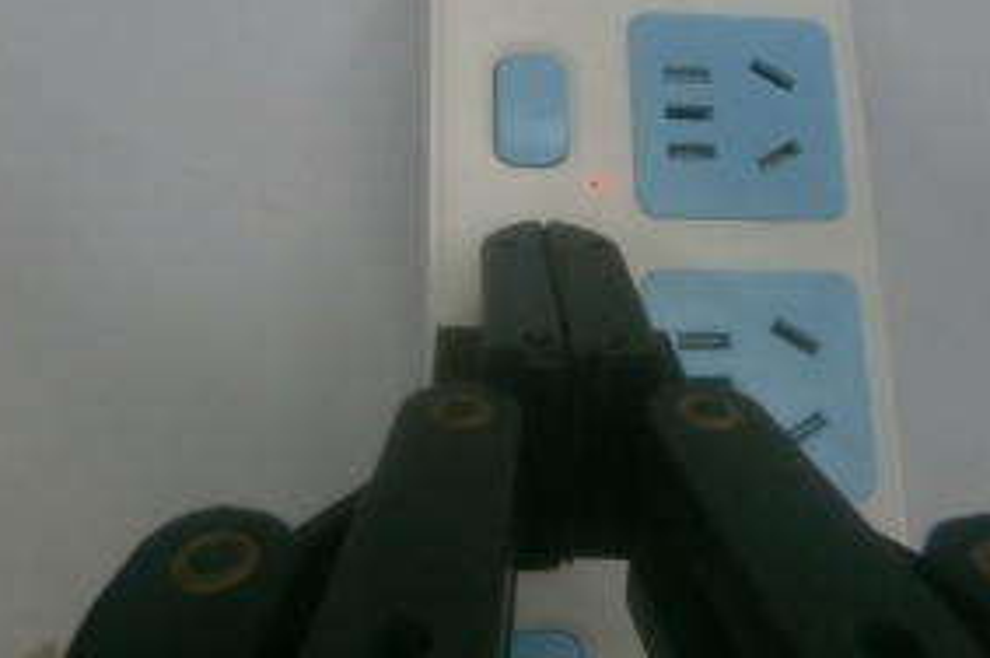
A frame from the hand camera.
Prompt: how far and which way, in camera directions (left/right, up/down, forward/back), is the white power strip @ column 610, row 29 from the blue rocker switch @ column 529, row 106? A rough figure will do.
Response: Right by 13 mm, then up by 13 mm, then forward by 4 mm.

Prompt: To put the white power strip at the small red light, which way in the frame must it move? Choose up or down.
A: down
B: up
Response: A: down

